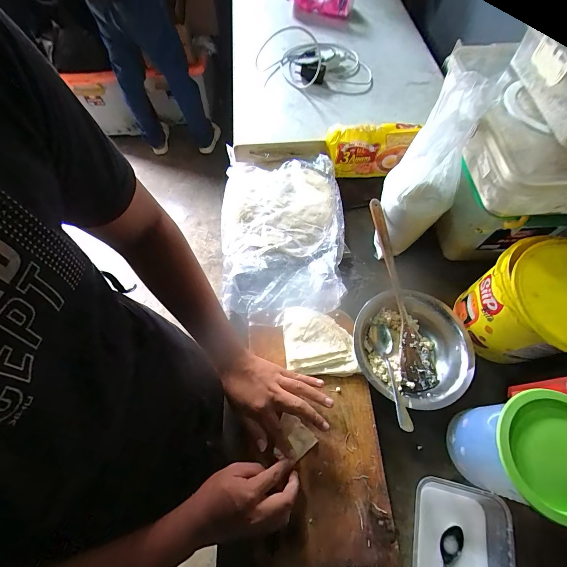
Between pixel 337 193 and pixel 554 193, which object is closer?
pixel 554 193

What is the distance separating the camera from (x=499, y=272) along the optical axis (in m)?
0.410

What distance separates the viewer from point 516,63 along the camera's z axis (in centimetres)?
44.0

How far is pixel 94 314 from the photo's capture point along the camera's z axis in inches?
10.55

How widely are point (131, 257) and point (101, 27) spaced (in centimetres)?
155.2

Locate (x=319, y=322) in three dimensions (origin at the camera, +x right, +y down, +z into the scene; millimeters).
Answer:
(62, 66, 499)

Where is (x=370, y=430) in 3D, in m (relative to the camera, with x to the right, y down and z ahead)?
(0.131, 0.220, 0.440)

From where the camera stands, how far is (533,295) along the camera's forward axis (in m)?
0.369

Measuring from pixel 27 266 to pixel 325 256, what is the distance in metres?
0.447

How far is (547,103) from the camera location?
38.7 cm

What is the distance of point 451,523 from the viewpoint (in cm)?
39.8

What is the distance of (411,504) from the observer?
16.49 inches

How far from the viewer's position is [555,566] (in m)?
0.388

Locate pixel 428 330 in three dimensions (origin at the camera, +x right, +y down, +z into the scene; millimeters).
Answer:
(255, 82, 516)

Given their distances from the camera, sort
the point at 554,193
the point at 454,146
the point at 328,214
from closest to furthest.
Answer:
the point at 554,193
the point at 454,146
the point at 328,214

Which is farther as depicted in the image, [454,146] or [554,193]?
[454,146]

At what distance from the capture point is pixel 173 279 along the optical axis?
42.8 cm

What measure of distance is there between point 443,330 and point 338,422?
0.238 metres

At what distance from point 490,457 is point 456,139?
42.4 centimetres

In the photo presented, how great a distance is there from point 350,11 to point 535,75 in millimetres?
636

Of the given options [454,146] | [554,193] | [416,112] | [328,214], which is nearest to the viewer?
[554,193]

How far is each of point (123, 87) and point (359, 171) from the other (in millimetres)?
1549

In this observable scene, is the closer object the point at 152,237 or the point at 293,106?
the point at 152,237
